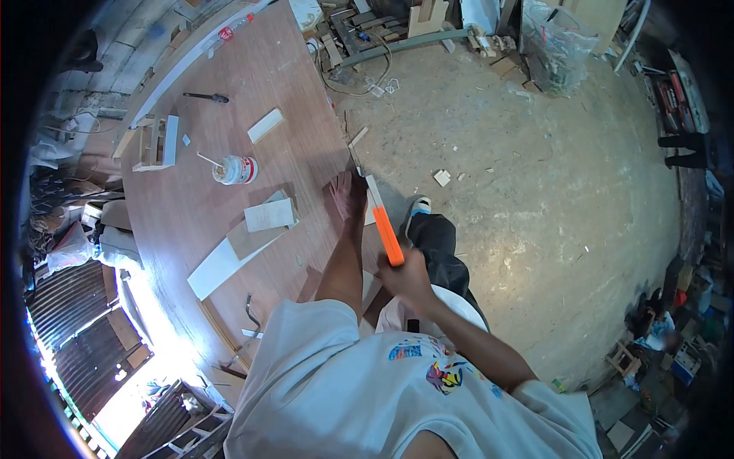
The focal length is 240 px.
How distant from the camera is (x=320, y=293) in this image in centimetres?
33.5

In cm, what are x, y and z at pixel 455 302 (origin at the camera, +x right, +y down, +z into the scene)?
(16.7, 14.3, 48.7)

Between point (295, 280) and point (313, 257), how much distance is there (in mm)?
103

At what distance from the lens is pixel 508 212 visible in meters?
1.32

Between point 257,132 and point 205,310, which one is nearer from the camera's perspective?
point 257,132

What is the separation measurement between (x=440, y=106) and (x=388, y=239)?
1.21 metres

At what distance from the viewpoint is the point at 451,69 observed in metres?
1.13

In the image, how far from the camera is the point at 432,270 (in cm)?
48.8

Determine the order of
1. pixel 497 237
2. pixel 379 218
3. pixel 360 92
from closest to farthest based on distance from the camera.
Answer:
pixel 379 218, pixel 360 92, pixel 497 237

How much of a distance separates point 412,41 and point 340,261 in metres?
1.46

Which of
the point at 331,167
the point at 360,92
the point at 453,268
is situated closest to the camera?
the point at 453,268

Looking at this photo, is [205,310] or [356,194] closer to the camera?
[356,194]

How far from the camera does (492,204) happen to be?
132.1cm

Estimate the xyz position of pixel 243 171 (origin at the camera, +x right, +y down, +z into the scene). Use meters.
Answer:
(-0.367, -0.178, 0.539)

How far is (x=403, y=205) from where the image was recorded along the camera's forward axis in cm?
136.0

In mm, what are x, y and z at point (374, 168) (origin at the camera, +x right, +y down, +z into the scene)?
(-30, -393, 1304)

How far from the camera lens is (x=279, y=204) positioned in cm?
57.4

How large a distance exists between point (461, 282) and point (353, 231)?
0.27 m

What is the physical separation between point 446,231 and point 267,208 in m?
0.55

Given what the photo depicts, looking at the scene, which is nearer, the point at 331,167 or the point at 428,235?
the point at 331,167

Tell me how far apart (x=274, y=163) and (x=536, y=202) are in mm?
1517

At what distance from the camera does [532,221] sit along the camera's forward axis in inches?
52.79

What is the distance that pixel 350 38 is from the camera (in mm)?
1085
